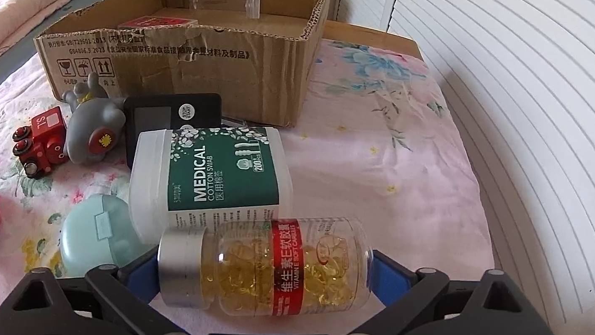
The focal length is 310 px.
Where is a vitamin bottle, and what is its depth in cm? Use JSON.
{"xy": [278, 268], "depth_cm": 12.2}
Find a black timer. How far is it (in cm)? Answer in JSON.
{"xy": [189, 110], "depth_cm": 19.9}
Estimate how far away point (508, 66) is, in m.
0.296
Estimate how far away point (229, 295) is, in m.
0.123
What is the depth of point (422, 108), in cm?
27.1
